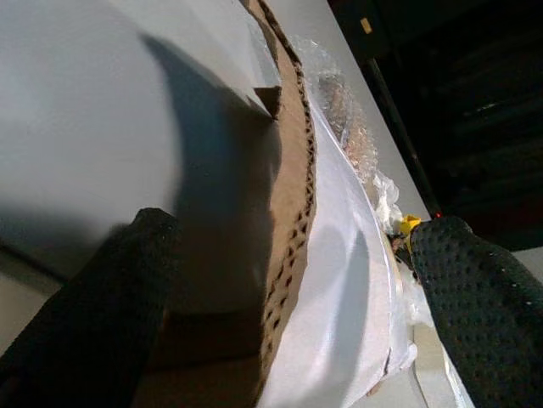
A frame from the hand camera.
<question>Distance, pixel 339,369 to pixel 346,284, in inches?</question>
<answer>1.1 inches</answer>
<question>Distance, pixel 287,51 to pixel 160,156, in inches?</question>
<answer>2.4 inches</answer>
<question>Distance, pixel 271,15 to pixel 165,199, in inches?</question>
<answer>3.0 inches</answer>
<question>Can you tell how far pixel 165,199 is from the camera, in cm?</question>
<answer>12.3 centimetres</answer>
